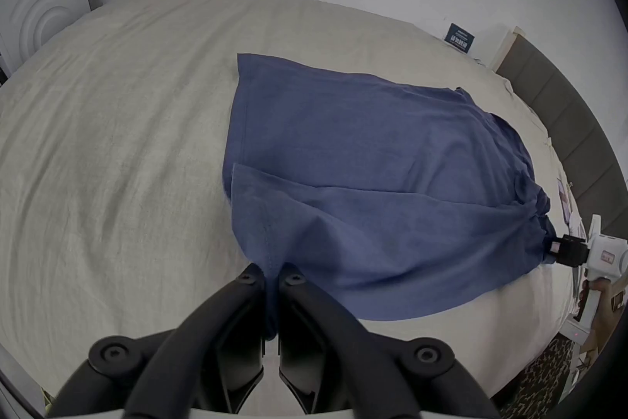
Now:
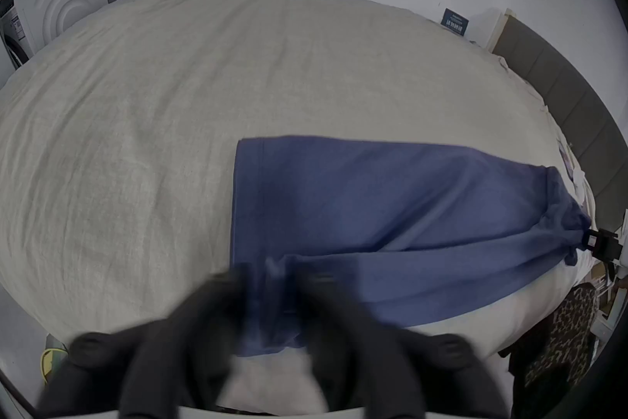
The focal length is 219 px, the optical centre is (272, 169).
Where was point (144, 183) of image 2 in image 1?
[104, 321]
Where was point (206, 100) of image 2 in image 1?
[154, 217]
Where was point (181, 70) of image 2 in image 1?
[130, 157]
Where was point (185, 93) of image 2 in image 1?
[132, 201]
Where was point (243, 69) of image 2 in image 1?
[200, 160]
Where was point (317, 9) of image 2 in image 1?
[308, 33]
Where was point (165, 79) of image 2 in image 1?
[112, 171]
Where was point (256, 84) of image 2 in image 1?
[214, 189]
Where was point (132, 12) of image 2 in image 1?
[103, 33]
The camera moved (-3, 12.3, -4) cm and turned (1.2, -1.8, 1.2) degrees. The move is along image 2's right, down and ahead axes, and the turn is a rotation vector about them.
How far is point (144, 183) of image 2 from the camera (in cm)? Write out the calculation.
Same point in image 1: (104, 321)
Lens distortion: too large to triangulate
Depth ≈ 16.1 cm
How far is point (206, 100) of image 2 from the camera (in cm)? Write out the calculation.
Same point in image 1: (154, 217)
Lens distortion: too large to triangulate
Depth ≈ 22.0 cm
